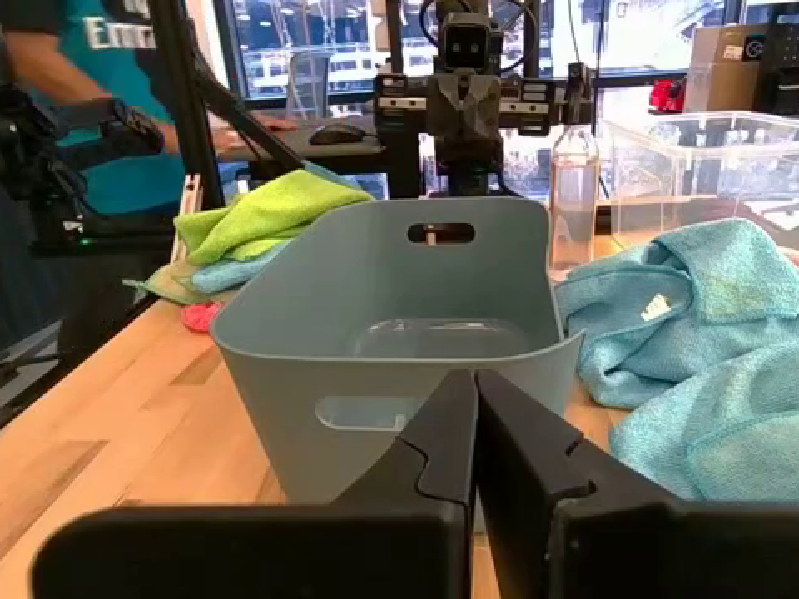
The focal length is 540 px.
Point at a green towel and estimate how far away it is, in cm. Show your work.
Location: (235, 232)
Opposite edges: (188, 248), (343, 186)
Size in the image = √((343 - 188)² + (248 - 186)²) = 167 px
Physical size ≈ 18.7 cm
Distance = focal length · physical size / size in the image = 540 · 18.7 / 167 = 60.5 cm
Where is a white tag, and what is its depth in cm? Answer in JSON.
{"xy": [656, 308], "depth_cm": 39.6}
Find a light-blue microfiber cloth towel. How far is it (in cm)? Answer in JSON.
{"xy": [696, 298], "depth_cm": 37.4}
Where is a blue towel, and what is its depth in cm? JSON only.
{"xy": [227, 273], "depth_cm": 54.9}
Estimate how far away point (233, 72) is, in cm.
354.2
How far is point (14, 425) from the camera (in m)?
0.405
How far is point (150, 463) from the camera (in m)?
0.357
